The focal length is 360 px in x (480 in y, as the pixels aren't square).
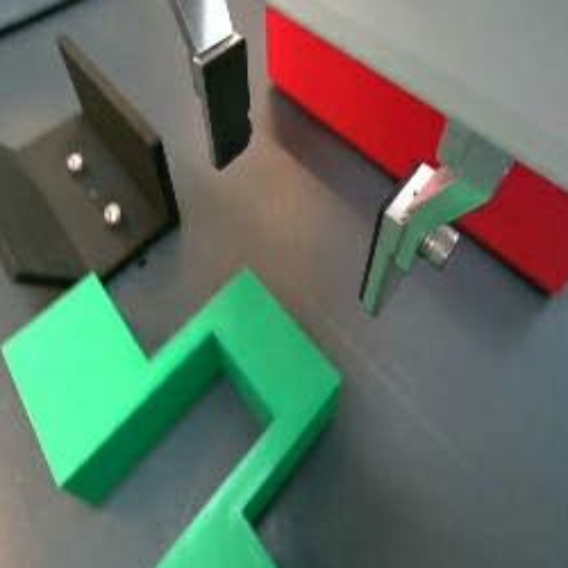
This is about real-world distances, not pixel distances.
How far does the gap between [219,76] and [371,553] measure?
163 mm

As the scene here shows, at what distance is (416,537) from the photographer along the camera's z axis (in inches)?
5.78

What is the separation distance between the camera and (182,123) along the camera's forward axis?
0.879ft

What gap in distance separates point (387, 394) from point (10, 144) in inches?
11.49

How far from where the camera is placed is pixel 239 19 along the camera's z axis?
13.37 inches

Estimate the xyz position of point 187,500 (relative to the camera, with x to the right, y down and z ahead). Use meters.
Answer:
(-0.042, 0.071, 0.152)

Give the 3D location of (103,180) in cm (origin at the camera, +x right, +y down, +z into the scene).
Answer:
(-11.9, -5.1, 23.0)

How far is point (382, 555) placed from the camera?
0.472 ft

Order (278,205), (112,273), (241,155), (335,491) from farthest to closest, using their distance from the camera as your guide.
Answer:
1. (241,155)
2. (278,205)
3. (112,273)
4. (335,491)

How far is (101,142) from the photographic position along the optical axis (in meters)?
0.247

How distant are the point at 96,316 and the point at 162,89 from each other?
0.185 m

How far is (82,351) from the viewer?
15.0 centimetres

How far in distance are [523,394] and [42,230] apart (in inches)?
10.35

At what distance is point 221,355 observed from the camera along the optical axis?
16.4 centimetres

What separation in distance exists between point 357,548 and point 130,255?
0.536 ft

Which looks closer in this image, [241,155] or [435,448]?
[435,448]

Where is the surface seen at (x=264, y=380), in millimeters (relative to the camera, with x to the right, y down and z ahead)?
(-8, 30, 145)

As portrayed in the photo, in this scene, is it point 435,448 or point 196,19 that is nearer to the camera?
point 196,19

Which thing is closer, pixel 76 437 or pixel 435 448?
pixel 76 437

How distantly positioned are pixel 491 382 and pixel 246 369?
124 mm

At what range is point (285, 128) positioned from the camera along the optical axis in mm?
265

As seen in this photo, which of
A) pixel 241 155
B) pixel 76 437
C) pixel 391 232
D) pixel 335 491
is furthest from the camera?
pixel 241 155

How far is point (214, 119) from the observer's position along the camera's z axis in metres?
0.161
